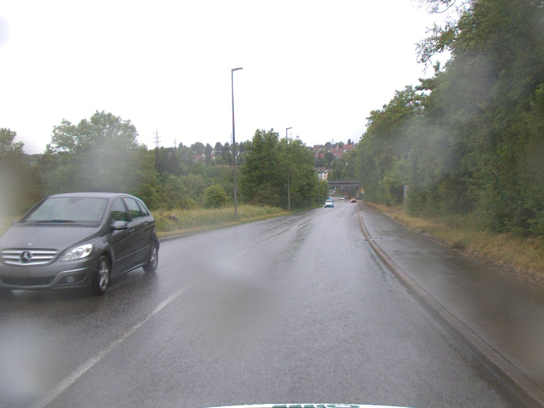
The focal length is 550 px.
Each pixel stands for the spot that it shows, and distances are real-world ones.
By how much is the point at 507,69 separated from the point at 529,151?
2.25 m

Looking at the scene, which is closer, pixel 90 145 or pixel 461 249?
pixel 461 249

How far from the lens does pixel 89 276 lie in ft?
29.0

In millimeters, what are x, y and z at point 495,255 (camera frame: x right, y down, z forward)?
(5139, 1122, 12509)

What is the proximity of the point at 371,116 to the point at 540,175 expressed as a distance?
61.9 m

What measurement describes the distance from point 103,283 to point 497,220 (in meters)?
10.2

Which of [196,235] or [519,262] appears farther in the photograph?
[196,235]

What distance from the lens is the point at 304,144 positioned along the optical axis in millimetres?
79512

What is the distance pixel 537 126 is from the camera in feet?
35.6

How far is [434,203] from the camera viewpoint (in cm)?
2581

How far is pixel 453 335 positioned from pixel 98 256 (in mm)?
5614

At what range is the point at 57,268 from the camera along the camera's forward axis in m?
8.82

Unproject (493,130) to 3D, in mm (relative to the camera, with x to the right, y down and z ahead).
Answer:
(5779, -1833, 14143)

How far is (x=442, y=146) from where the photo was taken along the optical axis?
23048mm

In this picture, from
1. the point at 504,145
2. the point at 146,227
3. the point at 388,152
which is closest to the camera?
the point at 146,227

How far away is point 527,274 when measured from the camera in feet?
33.7

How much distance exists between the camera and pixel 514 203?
42.0 feet

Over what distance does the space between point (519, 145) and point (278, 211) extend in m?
48.2

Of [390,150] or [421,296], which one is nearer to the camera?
[421,296]

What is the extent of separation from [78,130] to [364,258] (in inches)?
2071

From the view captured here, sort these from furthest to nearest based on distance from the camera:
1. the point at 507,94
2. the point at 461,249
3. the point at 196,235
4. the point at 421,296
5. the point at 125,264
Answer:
1. the point at 196,235
2. the point at 461,249
3. the point at 507,94
4. the point at 125,264
5. the point at 421,296

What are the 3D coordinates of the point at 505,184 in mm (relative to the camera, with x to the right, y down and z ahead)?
(5638, -446, 13084)

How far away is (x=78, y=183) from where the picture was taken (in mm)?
58591
